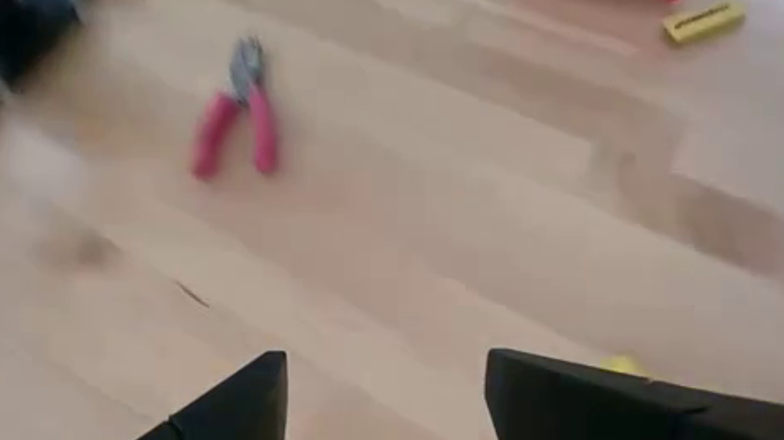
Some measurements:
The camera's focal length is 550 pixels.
how far is the pliers at (263, 130) off the gripper centerline, left or right? I need it in centimetres. Round it.
7 to the left
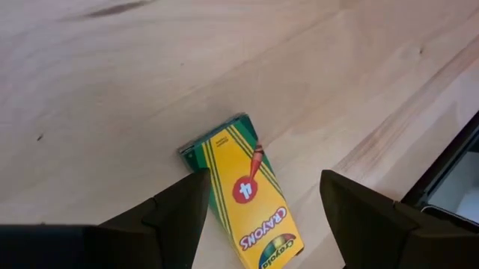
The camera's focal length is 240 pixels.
how far is the yellow crayon box at (242, 190) off the gripper centerline, left or right? I need it in centimetres. Round it.
1 to the left
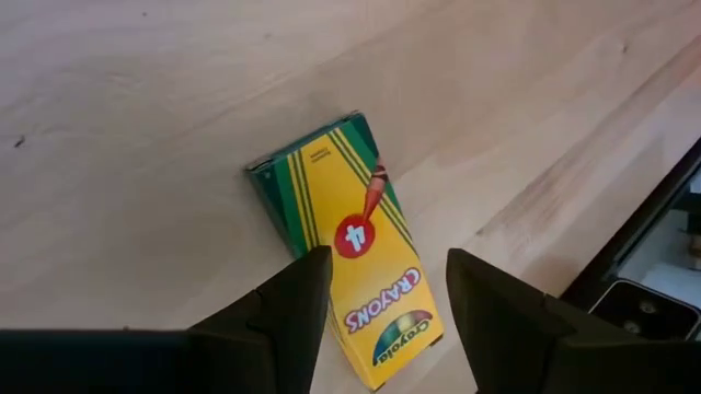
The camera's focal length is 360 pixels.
how far is the flat yellow-and-green cardboard crayon packet at (351, 246) off the gripper centerline, left or right? I need it in centimetres. Round it.
1 to the left
